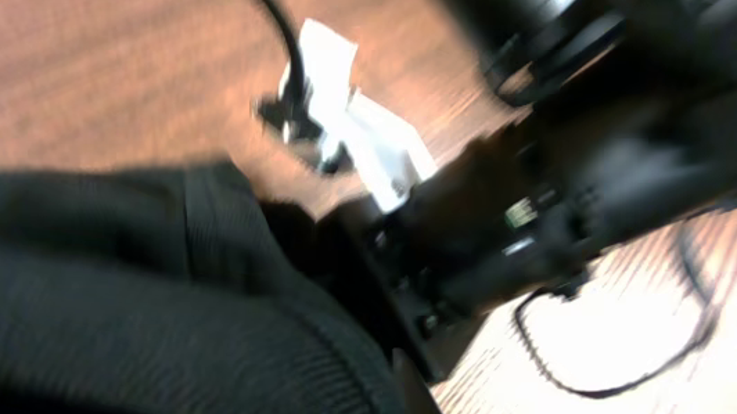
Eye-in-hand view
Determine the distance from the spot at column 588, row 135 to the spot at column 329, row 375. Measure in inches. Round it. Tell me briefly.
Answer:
It's about 4 inches.
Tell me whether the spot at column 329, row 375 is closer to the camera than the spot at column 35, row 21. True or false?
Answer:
true
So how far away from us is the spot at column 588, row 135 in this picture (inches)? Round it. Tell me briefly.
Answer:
About 5 inches.
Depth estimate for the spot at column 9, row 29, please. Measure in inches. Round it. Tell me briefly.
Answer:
About 9 inches.
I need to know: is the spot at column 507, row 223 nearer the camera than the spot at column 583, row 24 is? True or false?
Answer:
false
